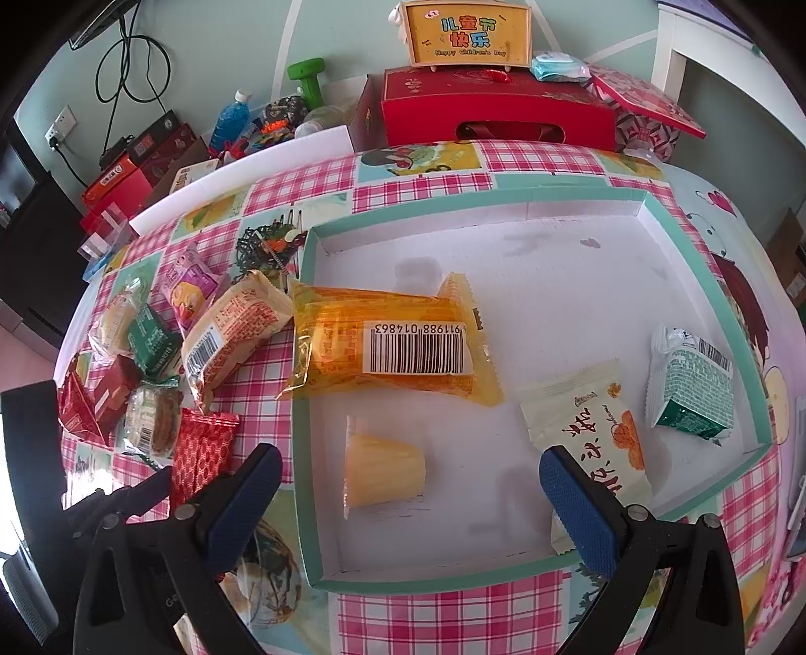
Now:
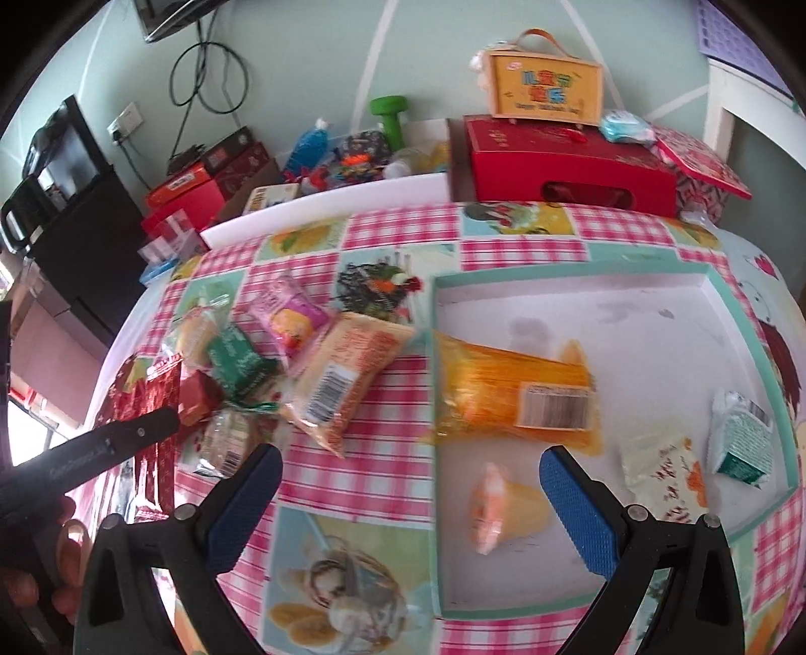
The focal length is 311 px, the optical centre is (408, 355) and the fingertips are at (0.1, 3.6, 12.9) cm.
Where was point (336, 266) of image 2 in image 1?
[236, 233]
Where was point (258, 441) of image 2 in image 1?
[168, 414]
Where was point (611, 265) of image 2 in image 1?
[520, 193]
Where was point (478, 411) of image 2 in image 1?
[316, 358]
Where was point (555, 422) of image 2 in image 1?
[410, 365]
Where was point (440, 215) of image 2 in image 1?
[338, 167]
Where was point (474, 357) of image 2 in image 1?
[317, 301]
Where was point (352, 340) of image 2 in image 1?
[236, 303]
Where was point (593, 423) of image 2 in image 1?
[477, 367]
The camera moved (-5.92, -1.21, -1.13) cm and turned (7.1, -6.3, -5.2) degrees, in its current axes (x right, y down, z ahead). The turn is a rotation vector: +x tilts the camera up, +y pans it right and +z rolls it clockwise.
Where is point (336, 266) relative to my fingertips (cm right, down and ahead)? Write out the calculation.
Same point in image 1: (236, 233)
Lens distortion: too large to triangulate
Depth ~ 30.5 cm
Right of the camera ~ -7.4 cm
Down from the camera ~ -9.1 cm
From the fingertips = (right, down, depth) - fingertips = (-7.4, -9.1, 30.5) - (0.1, 3.6, 12.9) = (-7.5, -12.7, 17.6) cm
If I closed now, would that point be between the fingertips? no
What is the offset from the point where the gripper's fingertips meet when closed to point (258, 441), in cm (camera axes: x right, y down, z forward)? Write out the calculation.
Same point in image 1: (168, 414)
Lens distortion: too large to triangulate
Depth ~ 21.0 cm
Right of the camera ~ -11.4 cm
Down from the camera ~ 6.5 cm
From the fingertips = (right, down, depth) - fingertips = (-11.4, 6.5, 21.0) - (0.1, 3.6, 12.9) = (-11.5, 2.9, 8.1) cm
If I closed now, would that point be between the fingertips? no
